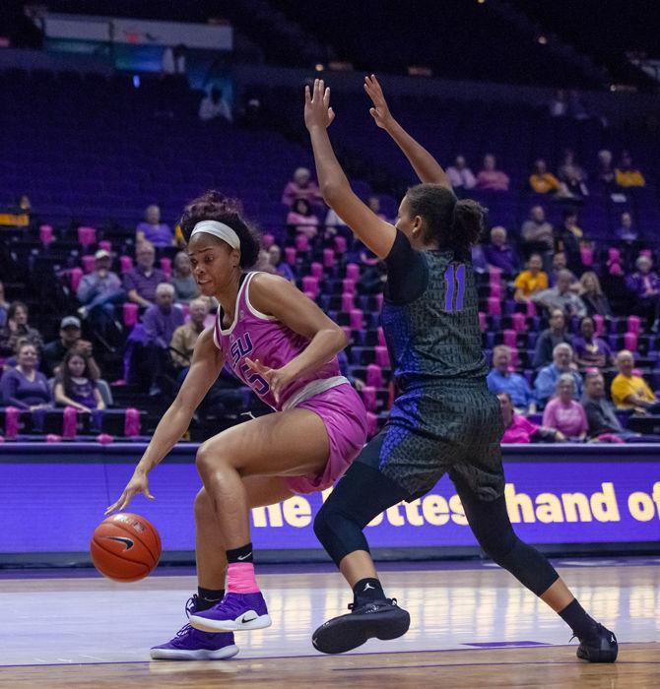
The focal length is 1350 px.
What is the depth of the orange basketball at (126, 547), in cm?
549.2
